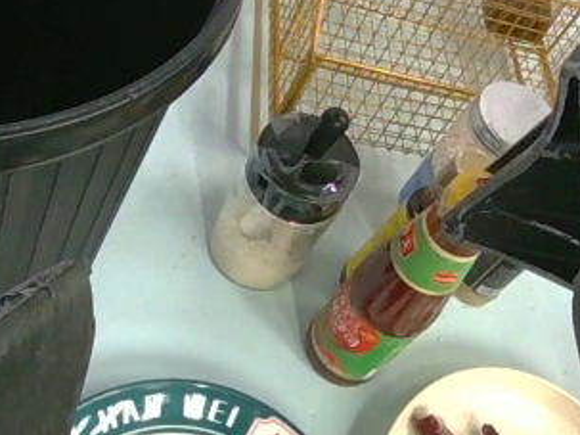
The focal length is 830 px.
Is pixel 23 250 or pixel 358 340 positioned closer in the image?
pixel 23 250

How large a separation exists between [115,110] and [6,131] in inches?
1.23

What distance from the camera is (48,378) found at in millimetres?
129

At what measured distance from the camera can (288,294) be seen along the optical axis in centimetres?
54.4

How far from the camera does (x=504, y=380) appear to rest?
0.54 metres

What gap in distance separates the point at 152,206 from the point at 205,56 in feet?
0.95

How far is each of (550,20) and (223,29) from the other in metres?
0.51

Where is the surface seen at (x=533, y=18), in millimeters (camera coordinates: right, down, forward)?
(212, -173, 696)

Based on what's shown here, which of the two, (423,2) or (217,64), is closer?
(217,64)

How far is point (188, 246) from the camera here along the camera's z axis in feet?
1.77

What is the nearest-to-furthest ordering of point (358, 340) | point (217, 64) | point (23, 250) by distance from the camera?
point (23, 250) < point (358, 340) < point (217, 64)

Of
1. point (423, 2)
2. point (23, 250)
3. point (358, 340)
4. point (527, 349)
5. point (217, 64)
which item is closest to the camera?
point (23, 250)

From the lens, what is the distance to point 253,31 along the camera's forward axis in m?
0.66

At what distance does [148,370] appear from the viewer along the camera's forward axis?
0.49 m

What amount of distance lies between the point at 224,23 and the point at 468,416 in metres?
0.35

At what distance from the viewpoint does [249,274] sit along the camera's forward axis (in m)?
0.52

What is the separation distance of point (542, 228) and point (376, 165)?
11.83 inches

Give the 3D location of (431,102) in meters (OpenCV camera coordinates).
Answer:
(0.119, -0.096, 0.681)

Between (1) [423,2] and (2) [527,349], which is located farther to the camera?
(1) [423,2]

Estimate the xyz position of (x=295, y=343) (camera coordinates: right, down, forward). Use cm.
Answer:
(0.5, 7.9, 52.7)

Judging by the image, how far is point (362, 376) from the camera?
0.51m

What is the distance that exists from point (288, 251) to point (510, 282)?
0.657ft

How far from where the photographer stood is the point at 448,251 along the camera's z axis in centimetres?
40.3
